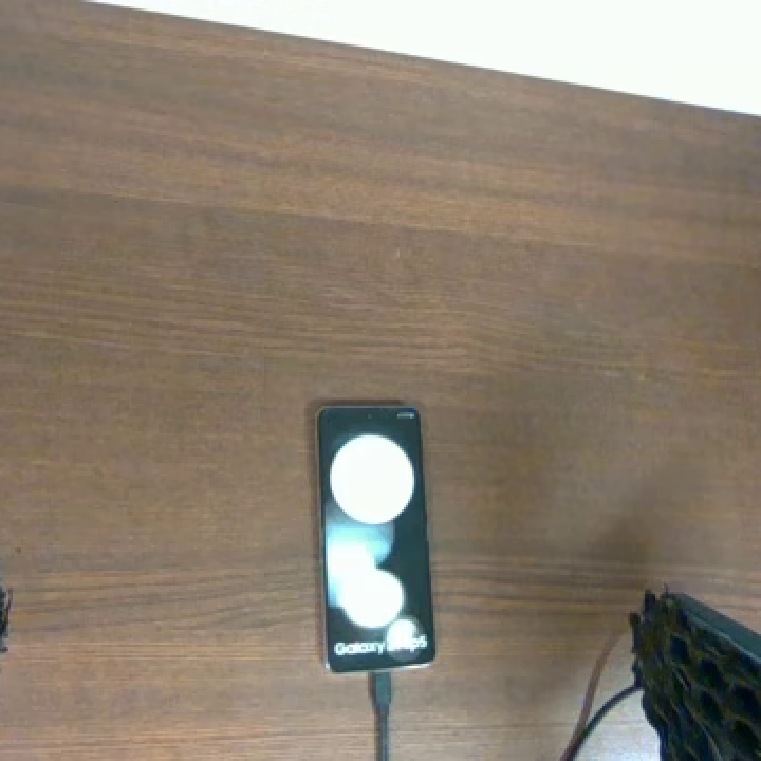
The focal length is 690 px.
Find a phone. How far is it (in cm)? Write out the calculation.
Location: (370, 474)
Edge pixels: (371, 407), (380, 669)
Span in the image = sqrt((380 - 371)**2 + (669 - 407)**2) = 262 px
Actual span ~ 16.5 cm
Depth = focal length * actual span / span in the image = 690 * 16.5 / 262 = 43.5 cm
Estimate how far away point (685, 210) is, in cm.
56.8
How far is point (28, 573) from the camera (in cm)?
39.5
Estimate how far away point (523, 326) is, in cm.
50.7
